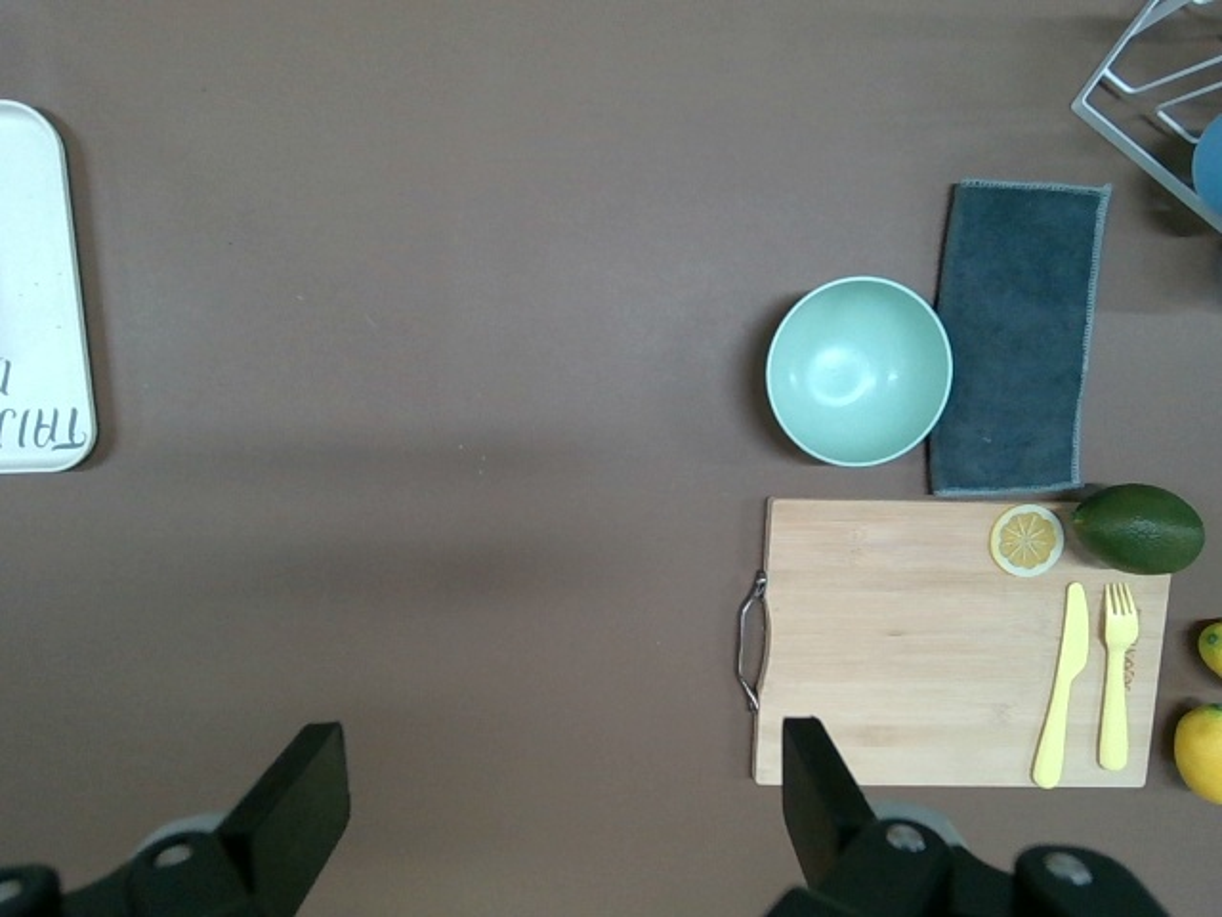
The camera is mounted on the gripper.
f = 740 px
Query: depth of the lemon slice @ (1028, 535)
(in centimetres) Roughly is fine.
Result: 58
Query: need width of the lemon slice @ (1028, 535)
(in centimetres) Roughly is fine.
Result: 6
